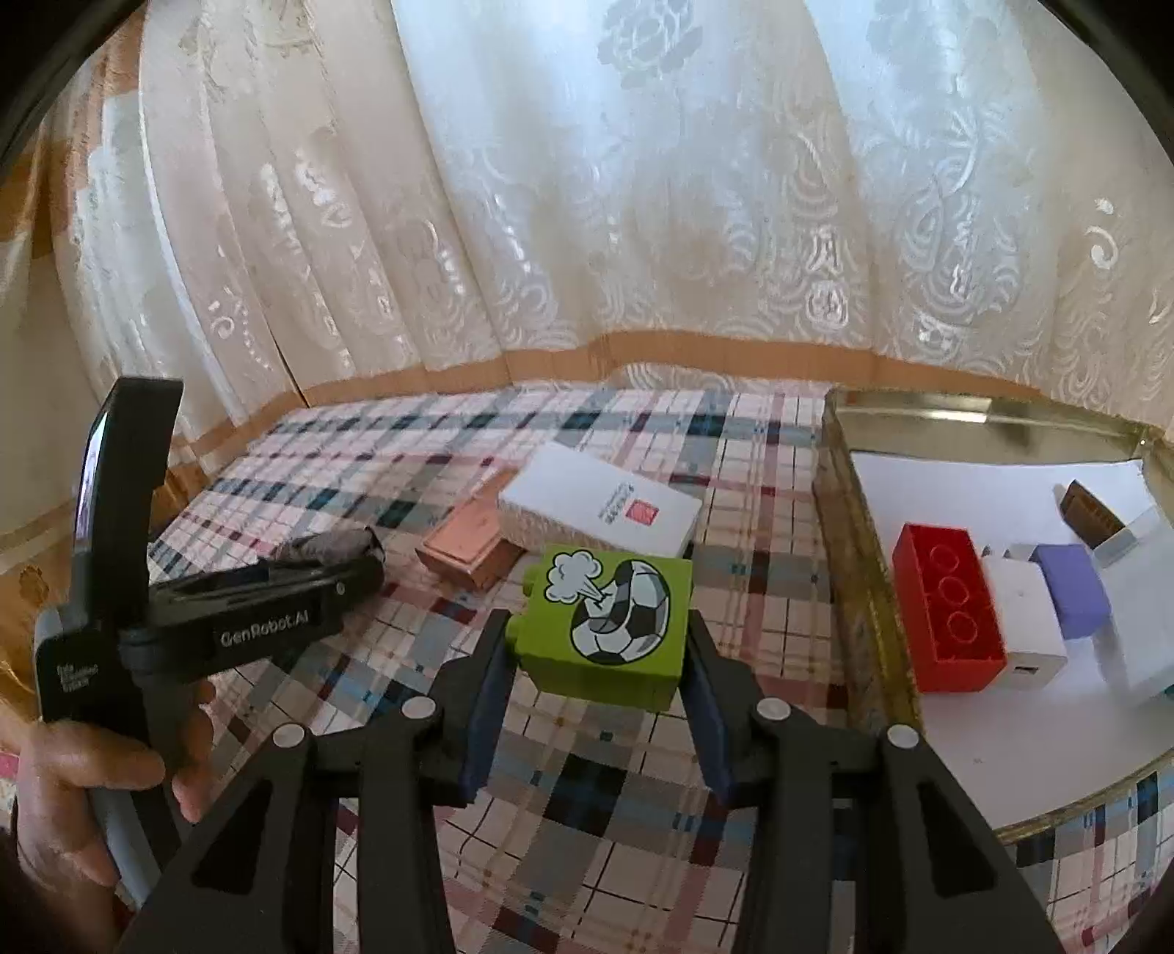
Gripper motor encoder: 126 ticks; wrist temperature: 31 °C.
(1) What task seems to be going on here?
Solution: Sorting small blocks and boxes into a container.
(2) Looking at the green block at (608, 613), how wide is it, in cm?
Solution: 3.9
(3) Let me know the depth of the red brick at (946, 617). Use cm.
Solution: 11.2
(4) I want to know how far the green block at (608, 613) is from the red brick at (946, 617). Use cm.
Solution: 11.4
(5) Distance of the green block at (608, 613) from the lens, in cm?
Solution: 10.2
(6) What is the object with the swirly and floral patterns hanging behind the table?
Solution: It is a light-coloured curtain.
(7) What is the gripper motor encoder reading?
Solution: The gripper motor encoder reads 126 ticks.
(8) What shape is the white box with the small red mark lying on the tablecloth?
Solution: It is a rectangular box shape.
